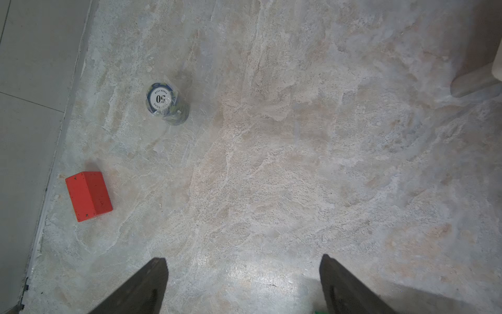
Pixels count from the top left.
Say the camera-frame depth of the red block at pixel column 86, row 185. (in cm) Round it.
The red block at pixel column 86, row 185 has a depth from the camera of 23 cm.
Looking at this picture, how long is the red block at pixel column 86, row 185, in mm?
The physical length of the red block at pixel column 86, row 185 comes to roughly 57 mm.
